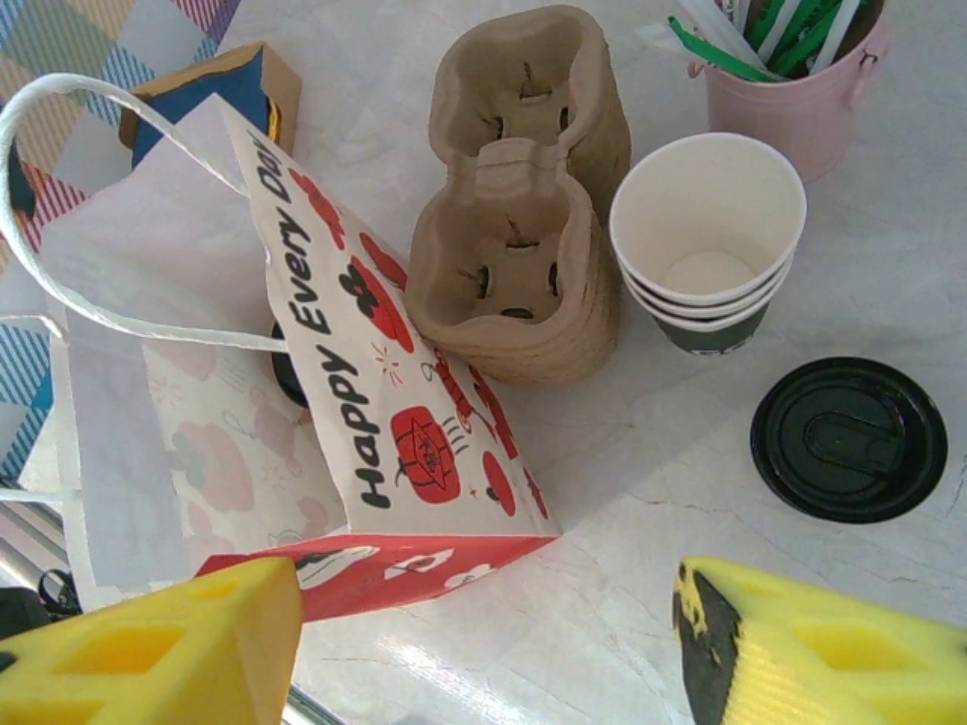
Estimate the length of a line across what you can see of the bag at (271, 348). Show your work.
Real size: about 25.4 cm
Edge pixels: (219, 99), (328, 616)
Size in pixels = sqrt((328 - 219)^2 + (616 - 99)^2) = 528 px
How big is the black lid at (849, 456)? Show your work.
Real size: about 8.8 cm
Edge pixels: (849, 358), (849, 521)
Size in pixels = 521 - 358 = 163 px
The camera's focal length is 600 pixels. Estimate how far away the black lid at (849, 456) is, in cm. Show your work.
Distance = focal length * real size / size in pixels = 600 * 8.8 / 163 = 32.4 cm
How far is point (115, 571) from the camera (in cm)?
23.2
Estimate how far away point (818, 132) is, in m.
0.358
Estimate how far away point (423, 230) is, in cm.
35.0
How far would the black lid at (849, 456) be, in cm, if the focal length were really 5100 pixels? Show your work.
Distance = focal length * real size / size in pixels = 5100 * 8.8 / 163 = 275.3 cm
